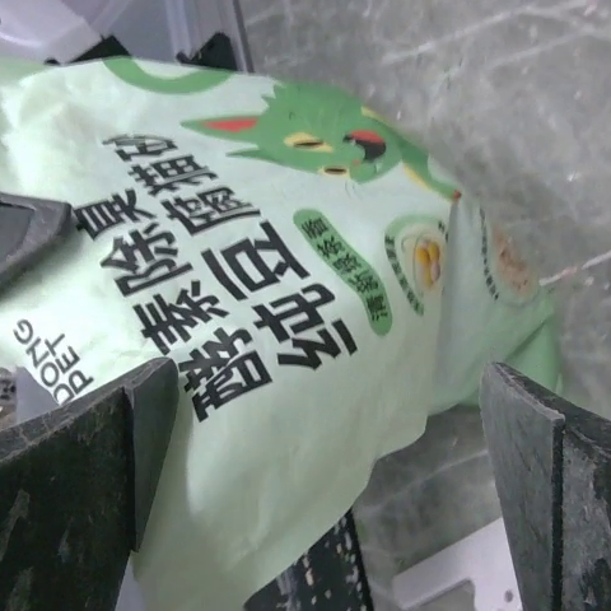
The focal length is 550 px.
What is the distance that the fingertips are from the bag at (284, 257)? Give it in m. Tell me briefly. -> Around 0.047 m to the bag.
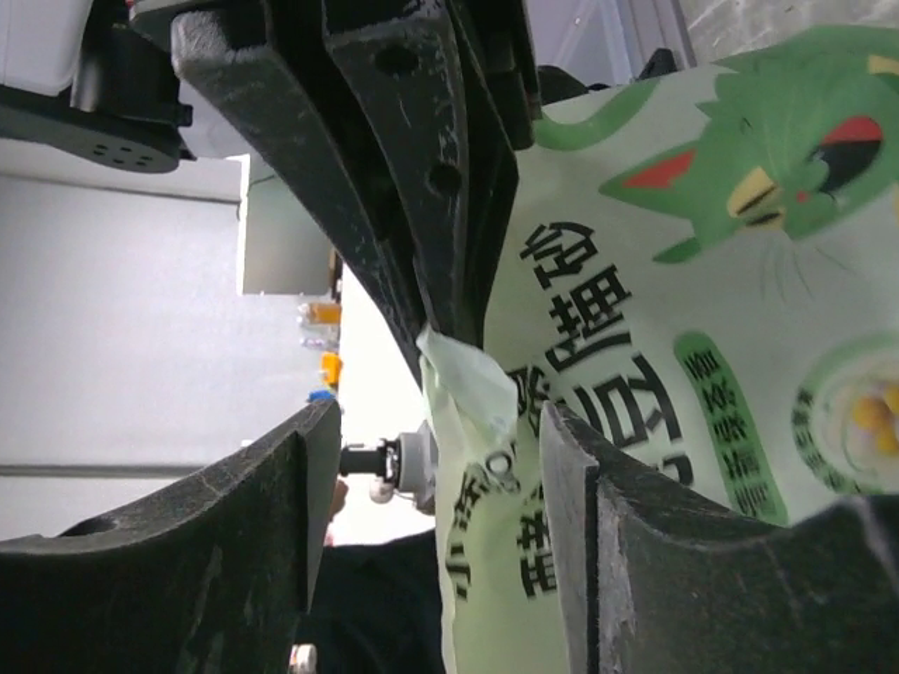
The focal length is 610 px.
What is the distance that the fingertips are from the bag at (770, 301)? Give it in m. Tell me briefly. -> Around 0.090 m to the bag.
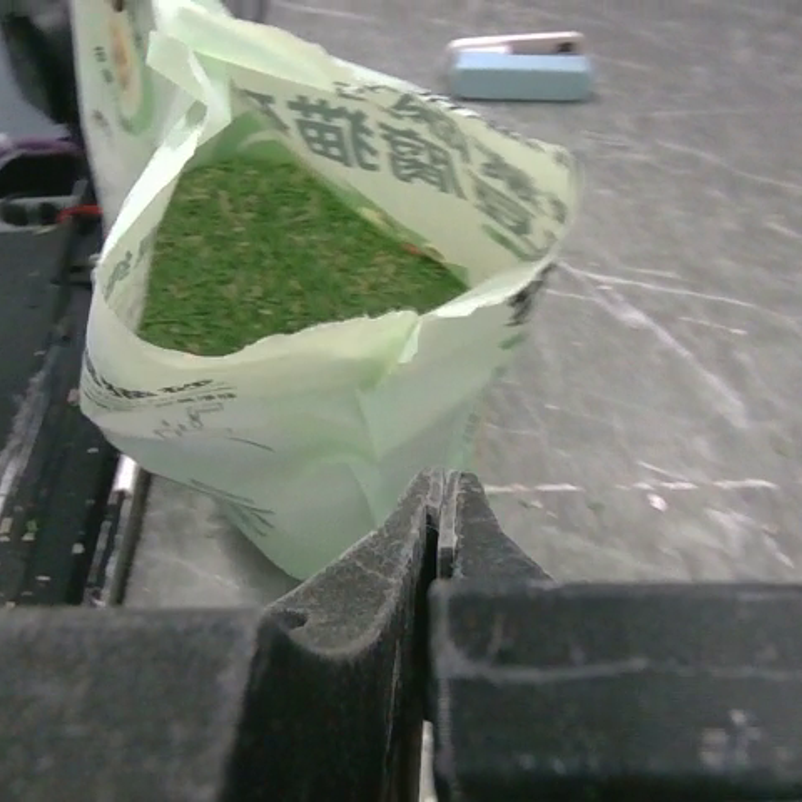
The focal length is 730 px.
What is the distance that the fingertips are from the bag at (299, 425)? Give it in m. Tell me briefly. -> Around 0.049 m to the bag.
